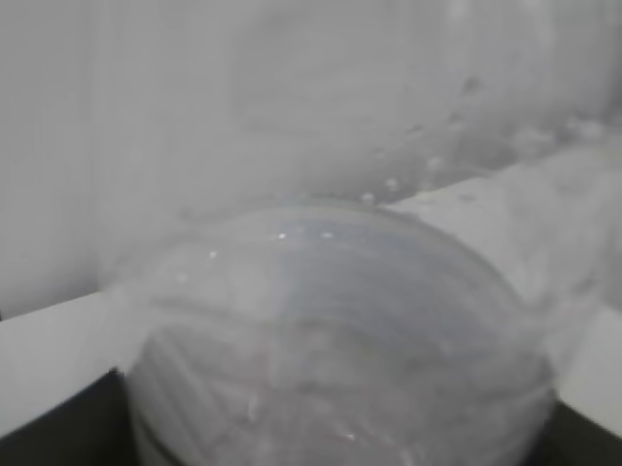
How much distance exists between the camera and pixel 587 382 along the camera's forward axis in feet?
0.789

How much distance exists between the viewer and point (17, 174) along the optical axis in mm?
248

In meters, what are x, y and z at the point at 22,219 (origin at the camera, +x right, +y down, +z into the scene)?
(-0.155, 0.000, 0.256)

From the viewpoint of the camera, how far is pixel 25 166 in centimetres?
24.8

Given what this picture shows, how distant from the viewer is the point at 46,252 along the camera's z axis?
0.264 meters

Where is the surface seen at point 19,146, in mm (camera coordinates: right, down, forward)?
(-149, -37, 244)

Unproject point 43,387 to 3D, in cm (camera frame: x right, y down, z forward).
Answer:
(-11.5, 7.1, 20.4)

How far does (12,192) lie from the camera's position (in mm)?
249

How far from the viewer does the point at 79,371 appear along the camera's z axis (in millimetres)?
217

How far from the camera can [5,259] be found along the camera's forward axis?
0.253 metres

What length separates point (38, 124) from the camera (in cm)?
24.5

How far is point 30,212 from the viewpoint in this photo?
0.257m
